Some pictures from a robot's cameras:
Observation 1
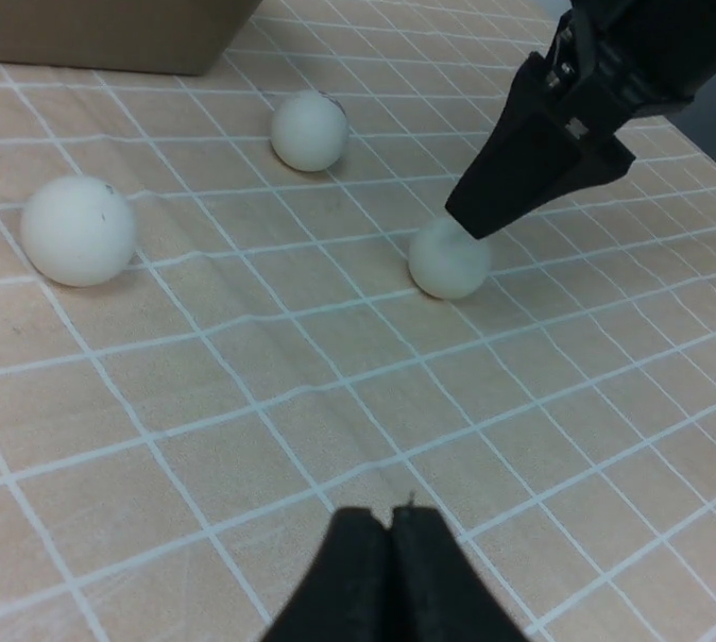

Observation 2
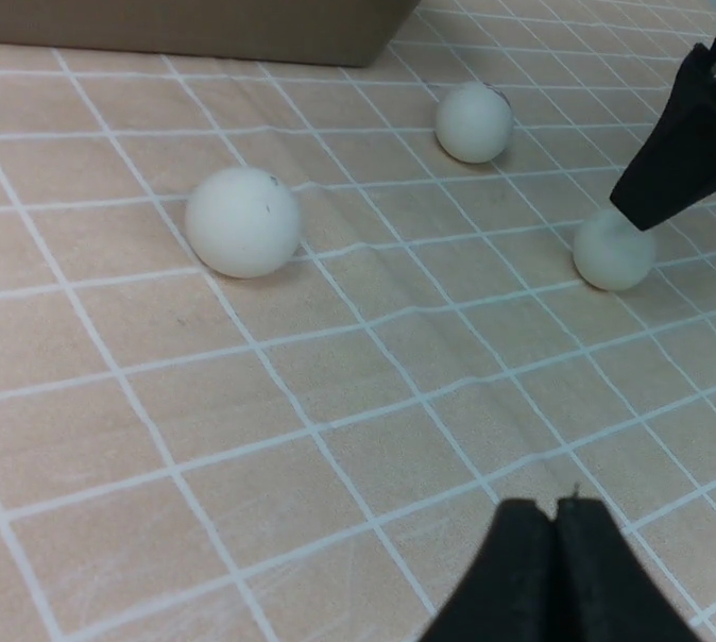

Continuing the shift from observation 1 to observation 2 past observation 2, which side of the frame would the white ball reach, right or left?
right
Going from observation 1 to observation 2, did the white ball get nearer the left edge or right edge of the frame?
right edge
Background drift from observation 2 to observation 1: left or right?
left
